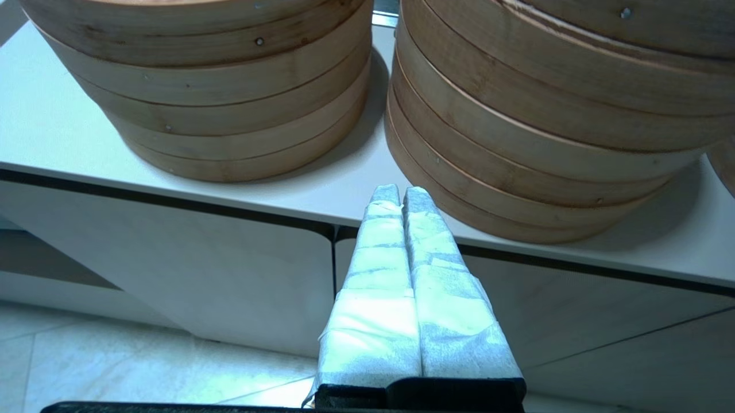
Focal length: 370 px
Give an estimate of the distance between the spot at pixel column 630, row 155 and the spot at pixel column 46, row 324. Give it in centimeters.
Answer:
The distance is about 133.2 cm.
how far between the spot at pixel column 590, row 215 and the spot at pixel column 693, row 190
Give it in centimeters.
Answer:
I'd say 16.0 cm.
Is the spot at pixel column 99, row 342 nearer the camera than the spot at pixel column 590, row 215 is?
Answer:
No.
Seen from the camera, which is farther off, the spot at pixel column 693, row 190 or the spot at pixel column 46, row 324?
Answer:
The spot at pixel column 46, row 324 is further away.
70 cm — is the spot at pixel column 445, row 160 closer than that to the camera?
Answer:
Yes.
